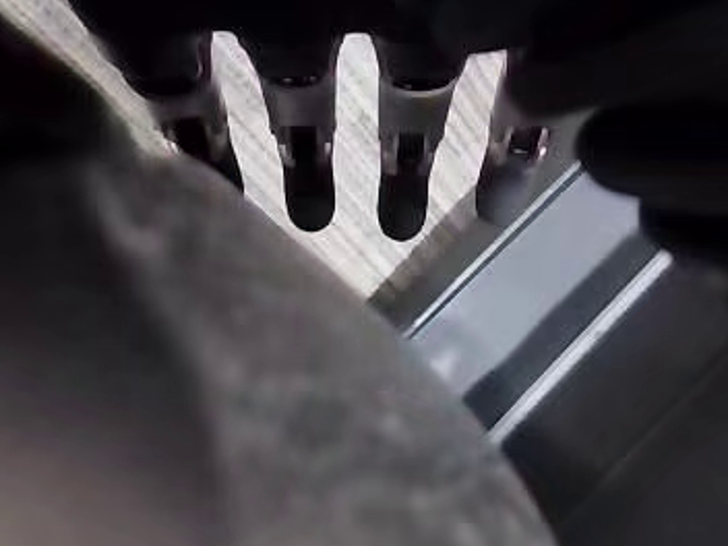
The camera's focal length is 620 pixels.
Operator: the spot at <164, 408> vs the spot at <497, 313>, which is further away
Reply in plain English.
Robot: Comparing the spot at <497, 313> and the spot at <164, 408>, the more distant object is the spot at <497, 313>.
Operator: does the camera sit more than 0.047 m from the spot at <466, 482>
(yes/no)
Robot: Yes.
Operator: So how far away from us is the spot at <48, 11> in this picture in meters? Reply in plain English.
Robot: The camera sees the spot at <48, 11> at a depth of 0.548 m.
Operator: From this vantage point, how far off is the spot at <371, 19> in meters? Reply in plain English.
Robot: Relative to the camera, the spot at <371, 19> sits at a depth of 0.085 m.
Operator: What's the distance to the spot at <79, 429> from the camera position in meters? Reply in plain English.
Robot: The distance between the lens and the spot at <79, 429> is 0.063 m.
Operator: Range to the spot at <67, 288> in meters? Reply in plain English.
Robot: The spot at <67, 288> lies at roughly 0.073 m from the camera.
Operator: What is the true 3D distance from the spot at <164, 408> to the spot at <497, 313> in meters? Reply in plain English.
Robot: The segment joining the spot at <164, 408> and the spot at <497, 313> has a length of 0.546 m.
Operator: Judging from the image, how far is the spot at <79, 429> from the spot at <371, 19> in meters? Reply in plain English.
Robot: The distance of the spot at <79, 429> from the spot at <371, 19> is about 0.060 m.
